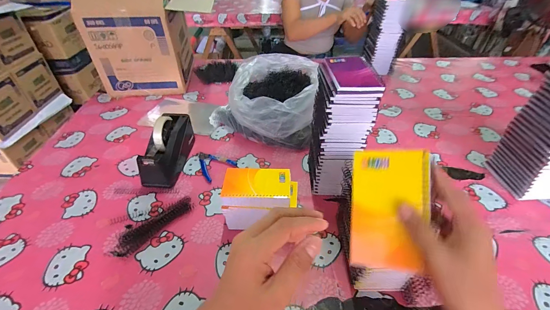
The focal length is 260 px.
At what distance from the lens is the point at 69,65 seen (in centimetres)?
220.3

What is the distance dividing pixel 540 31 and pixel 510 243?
6.577 feet

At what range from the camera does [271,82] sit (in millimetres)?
830

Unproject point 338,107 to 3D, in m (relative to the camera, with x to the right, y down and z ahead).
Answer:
(0.113, -0.084, 0.469)

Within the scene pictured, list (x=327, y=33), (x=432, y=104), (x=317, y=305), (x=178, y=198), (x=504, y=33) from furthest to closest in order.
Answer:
(x=504, y=33) → (x=327, y=33) → (x=432, y=104) → (x=178, y=198) → (x=317, y=305)

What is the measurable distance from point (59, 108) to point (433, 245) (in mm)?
2664

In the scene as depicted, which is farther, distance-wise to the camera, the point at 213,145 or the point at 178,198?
the point at 213,145

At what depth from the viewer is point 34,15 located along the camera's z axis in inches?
77.73

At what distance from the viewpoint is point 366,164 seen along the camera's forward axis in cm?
31.6

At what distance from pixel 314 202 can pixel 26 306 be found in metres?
0.568

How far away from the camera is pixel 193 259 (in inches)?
20.31

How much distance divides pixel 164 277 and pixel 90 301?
4.77 inches

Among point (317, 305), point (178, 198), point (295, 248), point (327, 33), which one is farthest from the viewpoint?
point (327, 33)

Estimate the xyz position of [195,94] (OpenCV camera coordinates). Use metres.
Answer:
(-0.309, -0.237, 1.035)

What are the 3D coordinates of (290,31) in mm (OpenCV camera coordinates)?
(73, -570, 1221)

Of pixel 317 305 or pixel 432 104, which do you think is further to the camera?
pixel 432 104

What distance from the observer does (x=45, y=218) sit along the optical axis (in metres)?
0.593

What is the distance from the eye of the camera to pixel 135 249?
528 mm

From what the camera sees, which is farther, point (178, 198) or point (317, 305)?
point (178, 198)

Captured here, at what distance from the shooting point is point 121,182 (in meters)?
0.677

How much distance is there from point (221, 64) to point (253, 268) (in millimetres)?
1111

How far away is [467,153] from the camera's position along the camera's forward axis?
2.470ft

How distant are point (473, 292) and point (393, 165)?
13.5 centimetres
